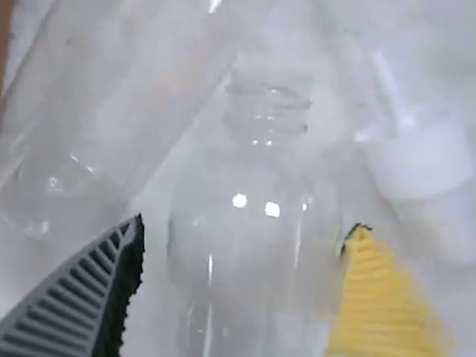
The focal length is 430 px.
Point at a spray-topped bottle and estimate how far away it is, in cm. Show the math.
Pixel: (417, 151)
Endpoints: (376, 51), (462, 262)
Size in the image = sqrt((462 - 376)**2 + (262 - 51)**2) = 228 px
Physical size ~ 6.5 cm
Depth = focal length * physical size / size in the image = 430 * 6.5 / 228 = 12.3 cm
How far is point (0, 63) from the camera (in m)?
0.135
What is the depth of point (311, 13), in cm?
11.6
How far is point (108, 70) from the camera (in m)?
0.133
